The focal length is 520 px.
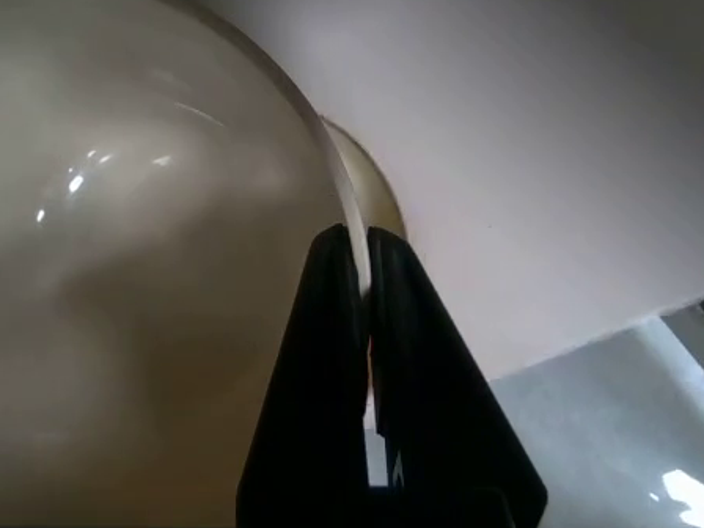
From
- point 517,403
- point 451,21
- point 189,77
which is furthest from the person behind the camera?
point 517,403

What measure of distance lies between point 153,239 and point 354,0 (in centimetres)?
12.8

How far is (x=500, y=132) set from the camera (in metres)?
0.202

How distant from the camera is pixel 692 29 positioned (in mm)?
190

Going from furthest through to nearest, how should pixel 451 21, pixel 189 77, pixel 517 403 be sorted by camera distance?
pixel 517 403
pixel 451 21
pixel 189 77

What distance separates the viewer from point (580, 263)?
19.1cm

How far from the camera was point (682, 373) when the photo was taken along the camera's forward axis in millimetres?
550

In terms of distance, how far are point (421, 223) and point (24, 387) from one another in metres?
0.154

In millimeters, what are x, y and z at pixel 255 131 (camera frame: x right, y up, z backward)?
(-31, 43, -162)

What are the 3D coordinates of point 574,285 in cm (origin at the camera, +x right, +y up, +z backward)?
(8.0, -0.8, -19.1)

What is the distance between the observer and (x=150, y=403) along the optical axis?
0.174 meters

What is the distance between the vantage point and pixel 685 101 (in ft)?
0.618

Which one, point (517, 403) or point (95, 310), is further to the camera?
point (517, 403)

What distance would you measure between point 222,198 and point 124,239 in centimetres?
4.1

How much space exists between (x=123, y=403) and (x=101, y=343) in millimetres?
23

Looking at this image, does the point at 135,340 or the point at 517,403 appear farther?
the point at 517,403

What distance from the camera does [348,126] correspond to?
0.208 m

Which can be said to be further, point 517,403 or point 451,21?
point 517,403

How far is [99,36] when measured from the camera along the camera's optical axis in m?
0.147

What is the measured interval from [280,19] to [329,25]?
2.1 centimetres

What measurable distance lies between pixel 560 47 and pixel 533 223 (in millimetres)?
70

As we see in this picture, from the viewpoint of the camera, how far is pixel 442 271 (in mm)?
202

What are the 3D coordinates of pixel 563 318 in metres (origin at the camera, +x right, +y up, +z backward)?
(0.076, -0.020, -0.191)
